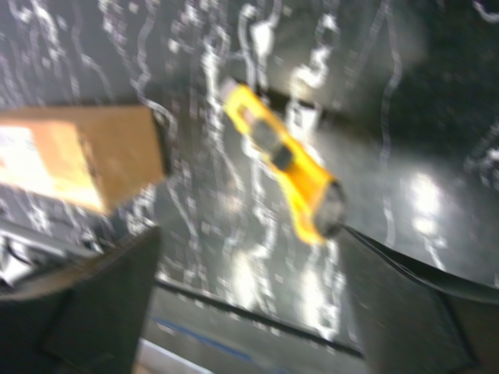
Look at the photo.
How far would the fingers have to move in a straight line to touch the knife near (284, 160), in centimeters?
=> 5.2 cm away.
